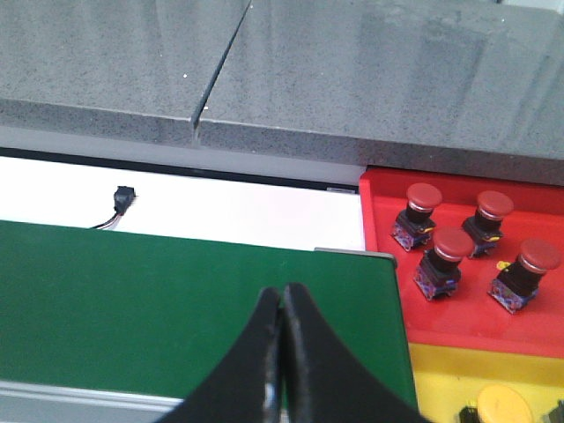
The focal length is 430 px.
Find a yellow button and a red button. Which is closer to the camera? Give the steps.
Yellow button: at (500, 404), depth ≈ 30.4 cm
Red button: at (453, 242), depth ≈ 42.1 cm
Comparison: 30.4 < 42.1
Closer to the camera: yellow button
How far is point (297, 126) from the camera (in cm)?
53.0
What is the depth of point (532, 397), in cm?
38.6
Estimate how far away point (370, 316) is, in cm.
36.2
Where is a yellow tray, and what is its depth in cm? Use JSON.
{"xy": [451, 374], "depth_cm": 39.7}
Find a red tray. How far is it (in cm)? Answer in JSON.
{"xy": [469, 319], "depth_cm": 44.4}
